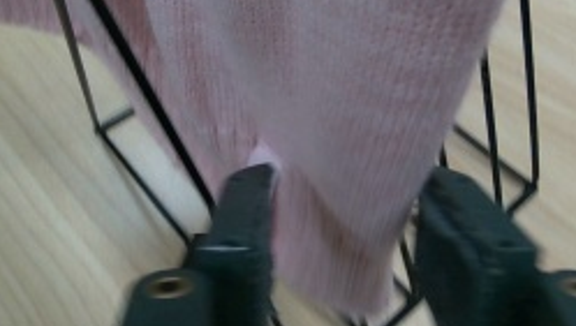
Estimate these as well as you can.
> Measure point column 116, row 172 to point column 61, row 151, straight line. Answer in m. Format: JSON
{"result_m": 0.037}
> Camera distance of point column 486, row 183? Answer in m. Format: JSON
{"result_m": 0.268}
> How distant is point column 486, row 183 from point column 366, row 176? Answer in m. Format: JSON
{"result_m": 0.185}
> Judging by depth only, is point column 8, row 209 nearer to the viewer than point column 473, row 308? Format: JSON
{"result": false}
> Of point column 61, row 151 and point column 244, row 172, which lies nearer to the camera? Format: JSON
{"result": "point column 244, row 172"}
